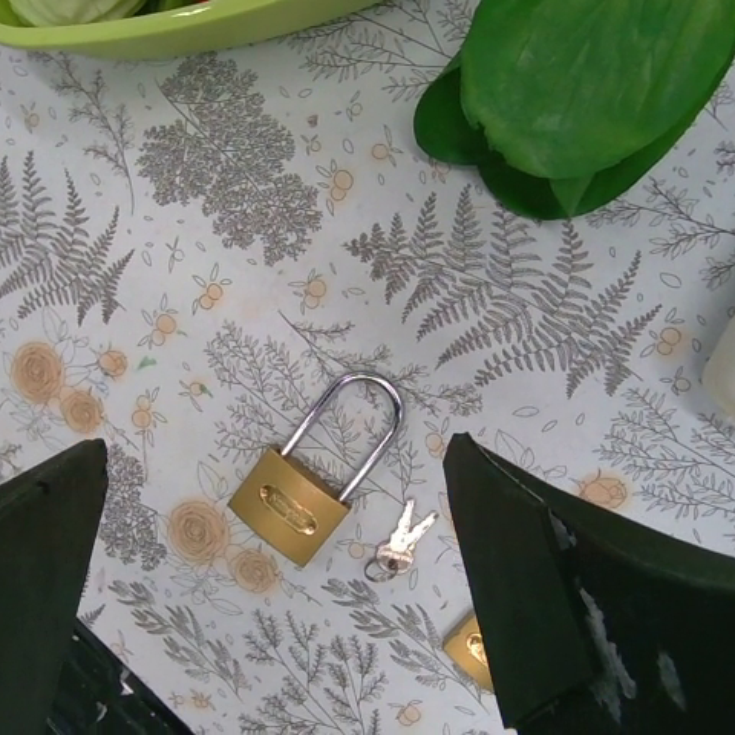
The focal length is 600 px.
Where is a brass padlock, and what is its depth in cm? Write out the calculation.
Position in the image: (284, 501)
Endpoints: (293, 435), (357, 484)
Apparent size = √((357 − 293)² + (484 − 435)²) = 81 px
Physical size ≈ 4.5 cm
Depth = focal length × physical size / apparent size = 600 × 4.5 / 81 = 33.3 cm
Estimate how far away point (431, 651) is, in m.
0.335
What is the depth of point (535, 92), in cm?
23.7
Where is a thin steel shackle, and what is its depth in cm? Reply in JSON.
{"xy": [348, 378], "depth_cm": 32.8}
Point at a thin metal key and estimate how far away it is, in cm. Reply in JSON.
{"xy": [395, 555], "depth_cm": 33.3}
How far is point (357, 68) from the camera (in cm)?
31.8
